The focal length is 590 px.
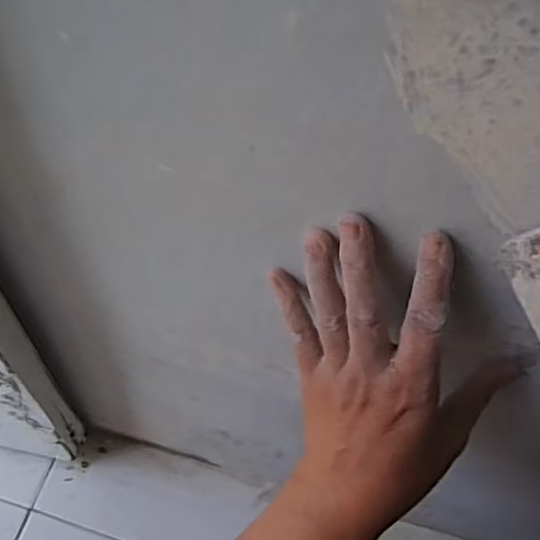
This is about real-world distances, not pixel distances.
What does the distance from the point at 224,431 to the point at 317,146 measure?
37.3 centimetres

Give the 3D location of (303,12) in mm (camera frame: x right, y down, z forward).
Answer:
(9, -83, 202)

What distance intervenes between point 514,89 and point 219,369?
11.34 inches

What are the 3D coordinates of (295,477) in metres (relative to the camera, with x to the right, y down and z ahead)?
(0.012, 0.116, 0.322)

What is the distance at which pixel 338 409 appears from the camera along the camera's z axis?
31.0cm

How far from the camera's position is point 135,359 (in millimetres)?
459

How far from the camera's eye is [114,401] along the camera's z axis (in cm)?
54.2

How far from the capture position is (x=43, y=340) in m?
0.463

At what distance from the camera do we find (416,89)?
216 mm

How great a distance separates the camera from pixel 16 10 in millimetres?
227

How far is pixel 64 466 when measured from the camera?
605mm

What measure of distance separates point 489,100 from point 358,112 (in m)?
0.043

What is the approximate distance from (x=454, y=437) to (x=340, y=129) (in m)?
0.180

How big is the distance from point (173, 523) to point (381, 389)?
381 millimetres

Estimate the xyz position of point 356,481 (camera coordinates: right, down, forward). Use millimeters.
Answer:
(42, 110, 303)

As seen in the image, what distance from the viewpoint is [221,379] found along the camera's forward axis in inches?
17.80

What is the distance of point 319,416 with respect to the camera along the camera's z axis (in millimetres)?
322

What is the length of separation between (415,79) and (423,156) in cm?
3.4
